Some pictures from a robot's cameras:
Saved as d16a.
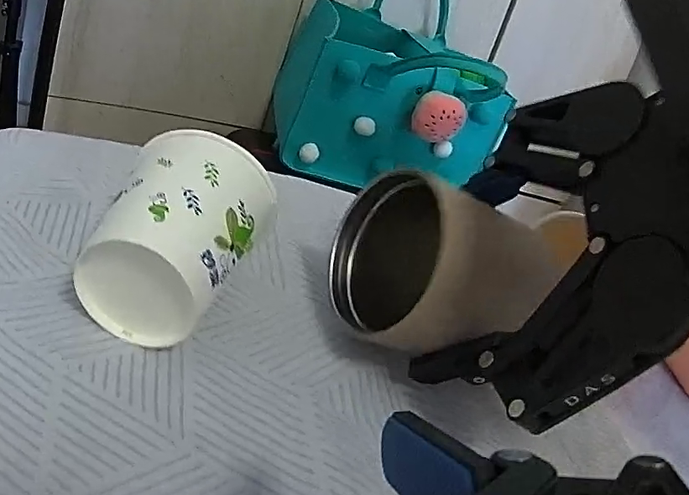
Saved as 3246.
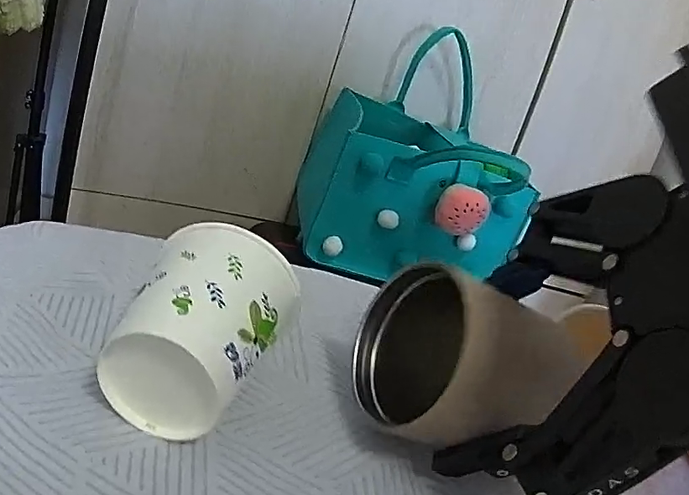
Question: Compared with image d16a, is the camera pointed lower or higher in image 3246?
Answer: higher

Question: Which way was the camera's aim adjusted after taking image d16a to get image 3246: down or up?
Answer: up

